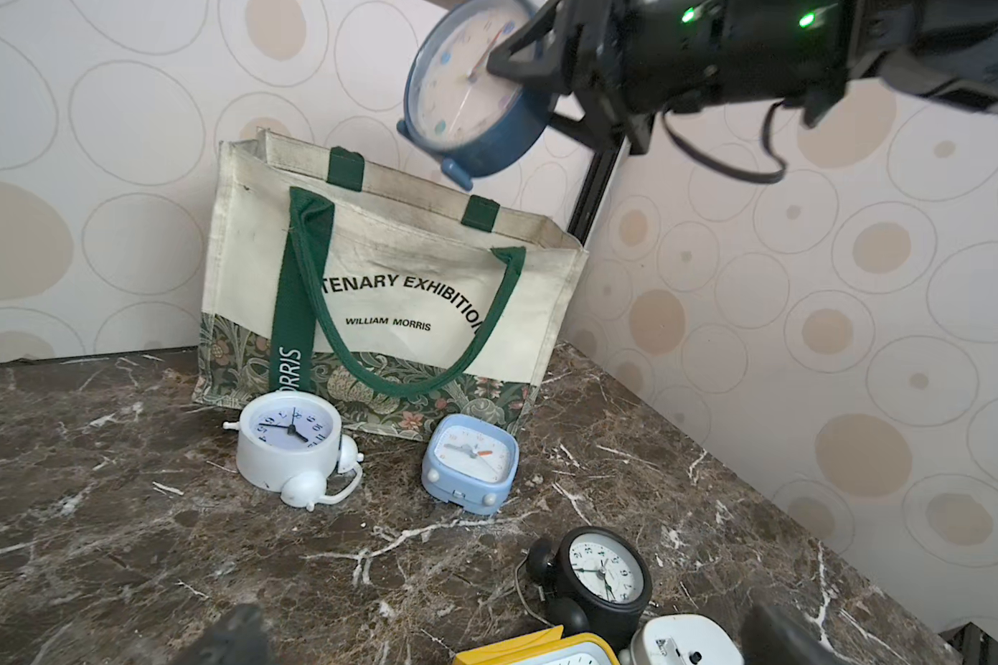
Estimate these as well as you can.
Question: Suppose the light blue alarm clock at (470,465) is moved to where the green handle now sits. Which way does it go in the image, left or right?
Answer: left

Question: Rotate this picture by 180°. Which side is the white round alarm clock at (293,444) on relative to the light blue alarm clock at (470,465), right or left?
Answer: right

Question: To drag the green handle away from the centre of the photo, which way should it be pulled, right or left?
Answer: left

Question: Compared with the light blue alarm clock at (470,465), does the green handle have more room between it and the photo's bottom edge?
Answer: yes

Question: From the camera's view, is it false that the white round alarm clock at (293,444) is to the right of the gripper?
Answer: yes

